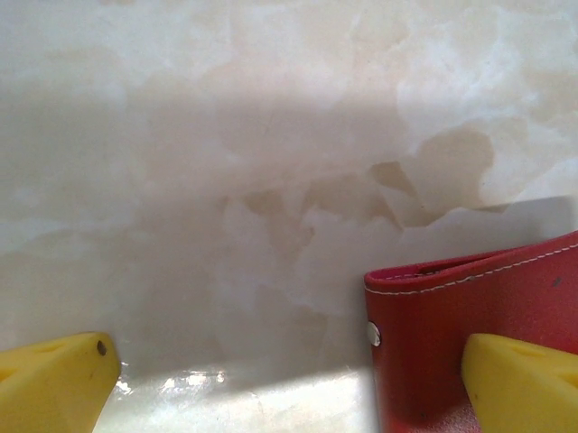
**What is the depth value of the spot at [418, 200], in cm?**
10.4 cm

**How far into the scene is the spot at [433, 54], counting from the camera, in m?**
0.100 m

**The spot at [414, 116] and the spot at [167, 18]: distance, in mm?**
70 mm

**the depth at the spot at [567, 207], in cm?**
11.5 cm

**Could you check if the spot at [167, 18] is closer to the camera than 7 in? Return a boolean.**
True

